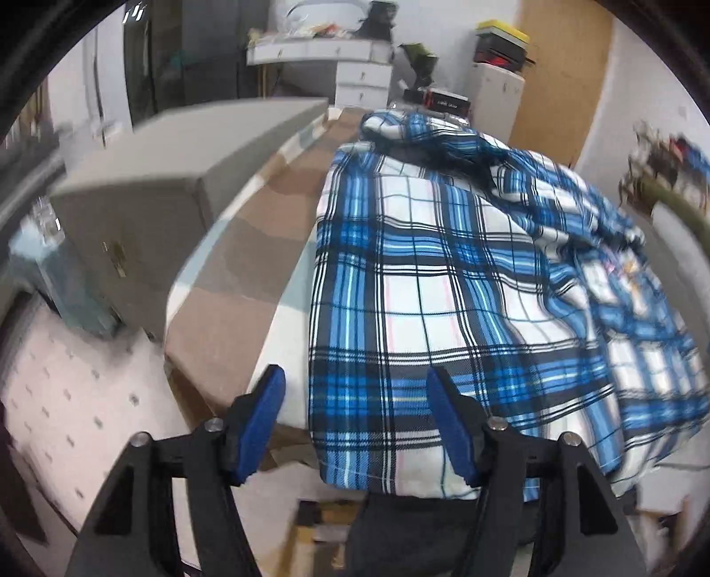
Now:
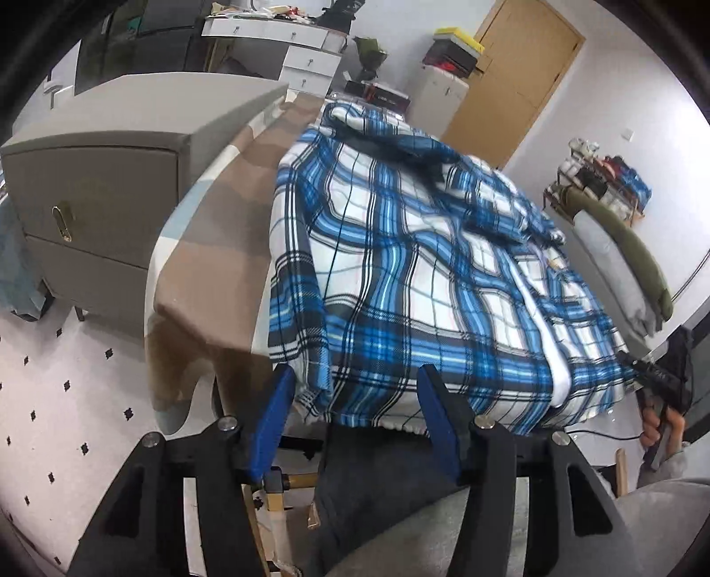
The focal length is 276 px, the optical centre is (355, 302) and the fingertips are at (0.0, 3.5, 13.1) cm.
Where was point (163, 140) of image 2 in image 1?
[180, 184]
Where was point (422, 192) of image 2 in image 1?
[480, 200]
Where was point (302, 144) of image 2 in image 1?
[334, 164]
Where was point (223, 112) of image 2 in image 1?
[242, 144]
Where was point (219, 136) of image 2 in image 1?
[242, 170]
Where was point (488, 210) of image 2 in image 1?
[550, 209]
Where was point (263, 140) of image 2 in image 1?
[299, 165]
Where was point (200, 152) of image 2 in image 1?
[220, 189]
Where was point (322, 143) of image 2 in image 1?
[353, 160]
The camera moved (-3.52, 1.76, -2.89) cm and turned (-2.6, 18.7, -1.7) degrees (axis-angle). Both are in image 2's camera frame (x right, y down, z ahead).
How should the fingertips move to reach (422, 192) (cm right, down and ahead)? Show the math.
In image 1: (480, 200)
Lens distortion: too large to triangulate
Estimated depth ≈ 28.0 cm
Right of the camera ≈ 7.3 cm
Down from the camera ≈ -12.1 cm
Offset = (right, down, depth) - fingertips = (7.3, -12.1, 28.0) - (0.0, 3.5, 13.1) = (7.3, -15.6, 14.9) cm
Between the fingers? no
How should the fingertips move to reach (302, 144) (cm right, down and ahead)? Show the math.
In image 1: (334, 164)
Lens distortion: too large to triangulate
Estimated depth ≈ 21.8 cm
Right of the camera ≈ -4.8 cm
Down from the camera ≈ -14.4 cm
Offset = (right, down, depth) - fingertips = (-4.8, -14.4, 21.8) - (0.0, 3.5, 13.1) = (-4.8, -17.9, 8.7) cm
Between the fingers? no
